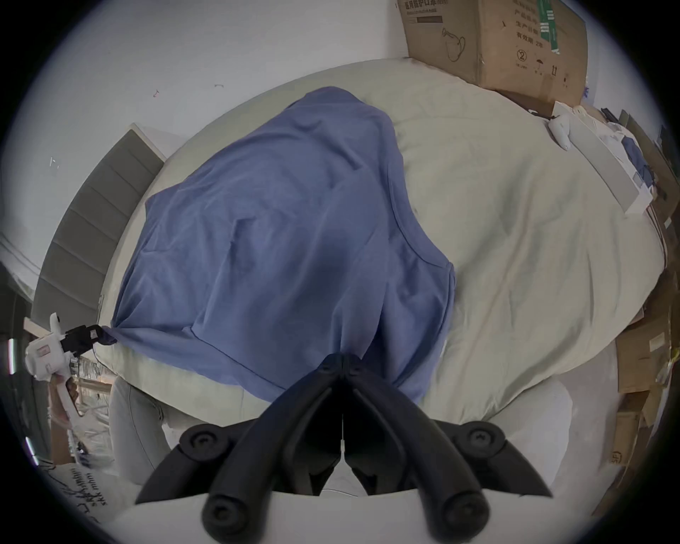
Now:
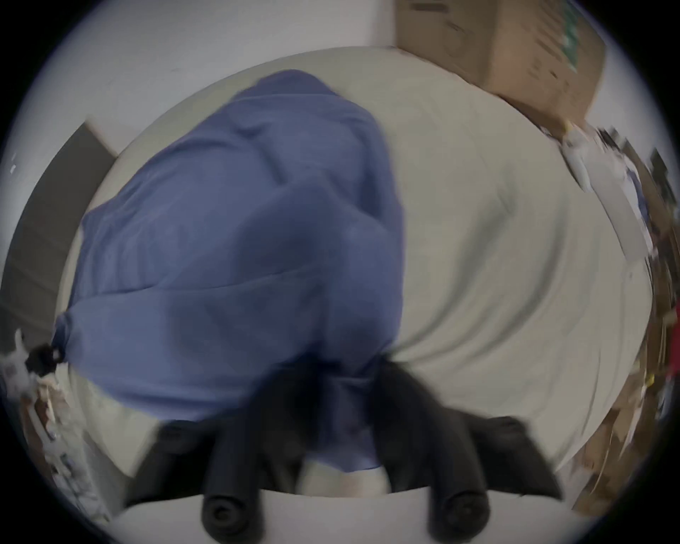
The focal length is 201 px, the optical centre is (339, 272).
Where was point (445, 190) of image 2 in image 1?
[430, 147]
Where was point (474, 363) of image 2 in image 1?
[454, 224]
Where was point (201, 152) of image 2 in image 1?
[273, 141]
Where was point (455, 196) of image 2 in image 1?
[436, 149]
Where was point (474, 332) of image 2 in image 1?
[451, 208]
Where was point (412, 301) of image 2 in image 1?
[410, 194]
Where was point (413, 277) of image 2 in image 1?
[410, 184]
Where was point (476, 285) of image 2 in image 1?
[450, 187]
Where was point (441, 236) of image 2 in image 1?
[426, 167]
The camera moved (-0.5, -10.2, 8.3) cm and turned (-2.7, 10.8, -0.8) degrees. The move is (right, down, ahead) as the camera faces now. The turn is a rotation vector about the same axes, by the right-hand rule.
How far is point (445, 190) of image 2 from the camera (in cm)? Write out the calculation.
Match in image 1: (430, 147)
Lens distortion: too large to triangulate
Depth ~ 13.2 cm
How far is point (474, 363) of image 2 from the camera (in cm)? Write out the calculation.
Match in image 1: (454, 224)
Lens distortion: too large to triangulate
Depth ~ 9.2 cm
